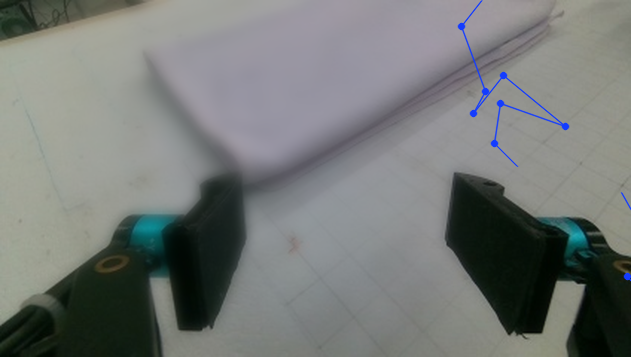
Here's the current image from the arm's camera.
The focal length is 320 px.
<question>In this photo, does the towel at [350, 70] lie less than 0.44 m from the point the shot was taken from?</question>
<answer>yes</answer>
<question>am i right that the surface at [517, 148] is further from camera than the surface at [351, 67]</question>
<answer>no</answer>
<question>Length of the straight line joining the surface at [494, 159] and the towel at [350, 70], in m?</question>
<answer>0.125</answer>
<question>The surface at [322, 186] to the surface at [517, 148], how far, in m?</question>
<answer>0.137</answer>
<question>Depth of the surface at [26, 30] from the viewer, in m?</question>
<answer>1.189</answer>
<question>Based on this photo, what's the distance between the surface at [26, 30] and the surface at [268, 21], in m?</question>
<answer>1.402</answer>
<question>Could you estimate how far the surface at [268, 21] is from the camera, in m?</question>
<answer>0.317</answer>
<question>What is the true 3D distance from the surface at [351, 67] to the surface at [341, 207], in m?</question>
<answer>0.131</answer>
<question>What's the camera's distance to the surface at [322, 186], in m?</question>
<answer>0.196</answer>
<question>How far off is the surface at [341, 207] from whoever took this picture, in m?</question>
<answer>0.186</answer>
